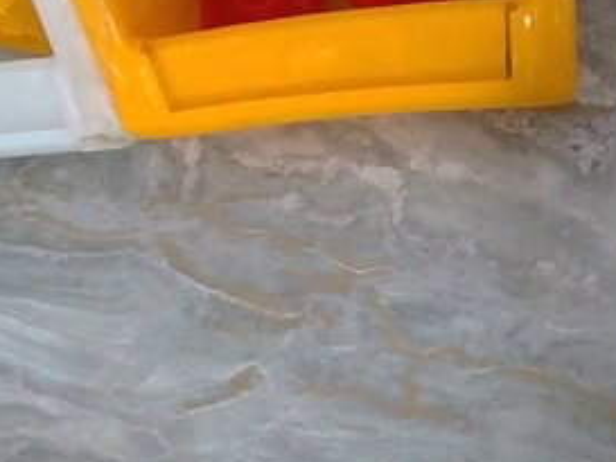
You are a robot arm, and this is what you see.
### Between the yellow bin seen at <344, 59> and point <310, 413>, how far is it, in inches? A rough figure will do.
4 in

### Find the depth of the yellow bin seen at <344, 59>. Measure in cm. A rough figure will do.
22 cm

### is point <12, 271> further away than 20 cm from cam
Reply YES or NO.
YES

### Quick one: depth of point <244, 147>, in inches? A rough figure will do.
10 in

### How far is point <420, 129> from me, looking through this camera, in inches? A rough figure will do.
10 in

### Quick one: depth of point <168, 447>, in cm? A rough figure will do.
25 cm

